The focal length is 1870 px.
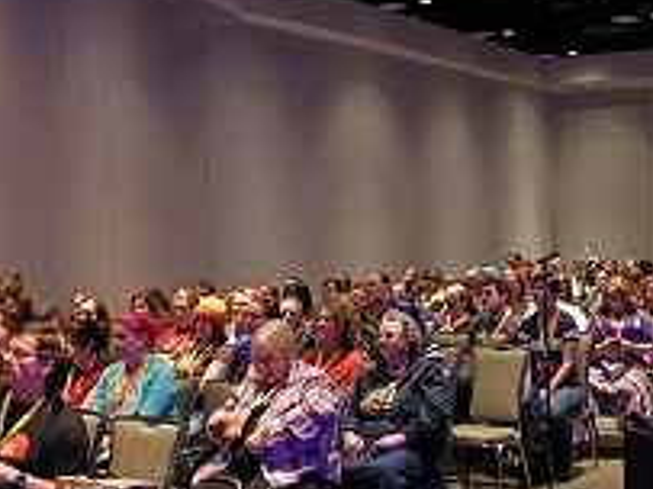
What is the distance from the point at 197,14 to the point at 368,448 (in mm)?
9268

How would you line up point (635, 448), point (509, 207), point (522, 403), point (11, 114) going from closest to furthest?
1. point (635, 448)
2. point (522, 403)
3. point (11, 114)
4. point (509, 207)

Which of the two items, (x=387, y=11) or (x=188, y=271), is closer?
(x=188, y=271)

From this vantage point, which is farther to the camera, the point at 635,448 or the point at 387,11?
the point at 387,11

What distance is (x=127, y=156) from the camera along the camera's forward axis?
48.6 feet

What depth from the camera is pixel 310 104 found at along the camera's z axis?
62.3ft

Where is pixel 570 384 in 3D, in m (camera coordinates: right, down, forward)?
(1.31, 0.76, 10.22)

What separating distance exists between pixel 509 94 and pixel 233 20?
8.79 m

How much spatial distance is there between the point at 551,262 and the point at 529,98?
1265cm

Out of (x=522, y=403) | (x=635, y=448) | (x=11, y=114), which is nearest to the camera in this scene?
(x=635, y=448)

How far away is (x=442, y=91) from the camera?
2277 centimetres

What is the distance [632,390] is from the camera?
33.6 feet

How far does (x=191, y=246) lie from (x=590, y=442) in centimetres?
597

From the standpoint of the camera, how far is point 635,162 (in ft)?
88.8

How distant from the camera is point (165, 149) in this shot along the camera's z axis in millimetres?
15534

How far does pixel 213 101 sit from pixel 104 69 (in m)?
2.52

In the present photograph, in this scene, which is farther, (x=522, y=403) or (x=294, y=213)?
(x=294, y=213)

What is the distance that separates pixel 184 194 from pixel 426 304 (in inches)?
95.1

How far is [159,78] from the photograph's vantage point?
15351 millimetres

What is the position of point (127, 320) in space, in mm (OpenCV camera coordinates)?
(-790, 299, 7369)

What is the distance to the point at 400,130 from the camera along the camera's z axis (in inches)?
843

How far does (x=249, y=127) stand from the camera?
1746 centimetres

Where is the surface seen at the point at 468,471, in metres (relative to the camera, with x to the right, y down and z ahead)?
(0.73, 1.17, 9.70)
